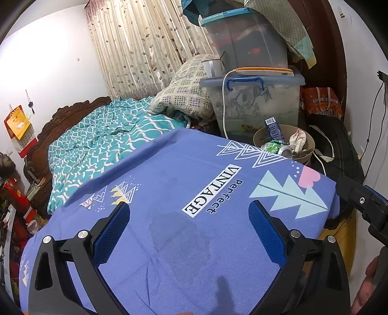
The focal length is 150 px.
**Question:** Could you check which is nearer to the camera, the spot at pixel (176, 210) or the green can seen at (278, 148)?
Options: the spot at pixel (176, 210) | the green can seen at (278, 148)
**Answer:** the spot at pixel (176, 210)

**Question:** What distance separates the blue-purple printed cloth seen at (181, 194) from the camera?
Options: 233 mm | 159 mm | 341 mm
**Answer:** 341 mm

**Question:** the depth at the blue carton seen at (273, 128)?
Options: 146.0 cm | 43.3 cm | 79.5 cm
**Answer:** 43.3 cm

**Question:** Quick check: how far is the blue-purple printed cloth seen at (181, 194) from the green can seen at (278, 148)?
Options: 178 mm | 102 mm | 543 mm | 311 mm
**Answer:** 311 mm

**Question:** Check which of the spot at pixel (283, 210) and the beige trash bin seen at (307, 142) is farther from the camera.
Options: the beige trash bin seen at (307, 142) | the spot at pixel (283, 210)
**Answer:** the beige trash bin seen at (307, 142)

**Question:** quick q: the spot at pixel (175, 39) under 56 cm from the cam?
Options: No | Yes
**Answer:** No

